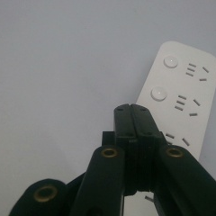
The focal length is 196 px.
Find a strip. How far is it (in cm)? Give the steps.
Pixel: (183, 90)
Edges: (143, 86), (209, 108)
Span in pixels = sqrt((209 - 143)^2 + (108 - 86)^2) = 70 px
True span: about 6.5 cm
Distance = focal length * true span / span in pixels = 196 * 6.5 / 70 = 18.2 cm
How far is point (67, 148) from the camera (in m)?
0.19
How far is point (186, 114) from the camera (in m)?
0.18
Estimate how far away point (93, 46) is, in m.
0.25
